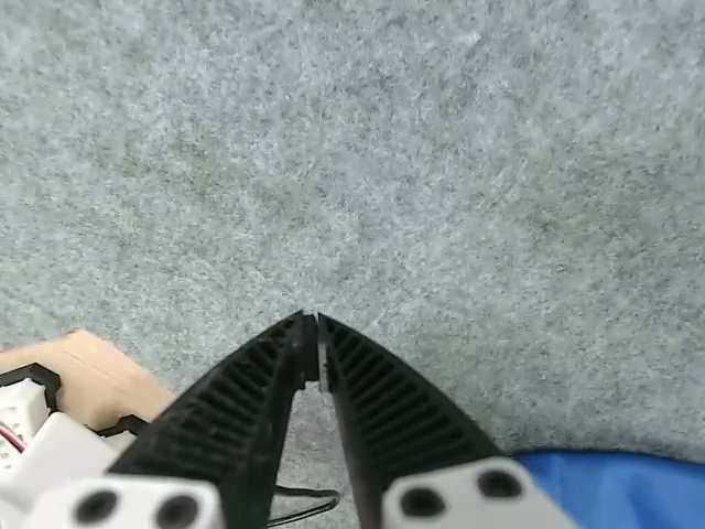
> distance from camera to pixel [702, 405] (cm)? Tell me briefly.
The z-distance from the camera to pixel [702, 405] is 24.5 cm.
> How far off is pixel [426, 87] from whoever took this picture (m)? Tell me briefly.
Pixel [426, 87] lies at roughly 0.185 m from the camera.
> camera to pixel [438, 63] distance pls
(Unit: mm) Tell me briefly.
The range from the camera to pixel [438, 63] is 182 mm.
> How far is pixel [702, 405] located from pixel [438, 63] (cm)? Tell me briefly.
From pixel [702, 405] to pixel [438, 63] it is 21.1 cm.
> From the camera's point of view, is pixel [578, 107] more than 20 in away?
no
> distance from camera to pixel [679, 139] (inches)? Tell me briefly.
The camera sees pixel [679, 139] at a depth of 7.5 in.
